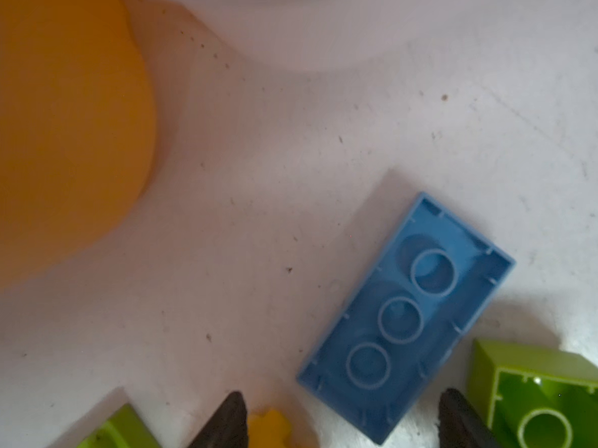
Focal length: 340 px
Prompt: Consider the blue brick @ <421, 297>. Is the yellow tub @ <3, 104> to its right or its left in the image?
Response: left

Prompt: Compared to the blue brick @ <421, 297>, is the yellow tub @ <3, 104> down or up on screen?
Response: up

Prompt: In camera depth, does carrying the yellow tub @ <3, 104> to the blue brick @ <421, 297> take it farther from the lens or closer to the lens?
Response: farther

